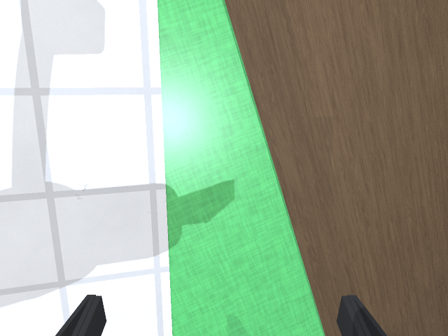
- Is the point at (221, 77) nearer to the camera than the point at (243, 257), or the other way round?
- It's the point at (221, 77).
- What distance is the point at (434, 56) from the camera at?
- I'd estimate 4.1ft.
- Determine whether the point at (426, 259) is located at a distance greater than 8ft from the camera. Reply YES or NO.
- NO
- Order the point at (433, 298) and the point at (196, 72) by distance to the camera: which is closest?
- That's the point at (196, 72).
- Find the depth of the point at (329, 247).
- Its depth is about 4.4ft.
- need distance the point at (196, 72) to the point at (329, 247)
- 4.3ft or so.
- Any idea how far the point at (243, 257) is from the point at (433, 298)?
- It comes to 5.8ft.
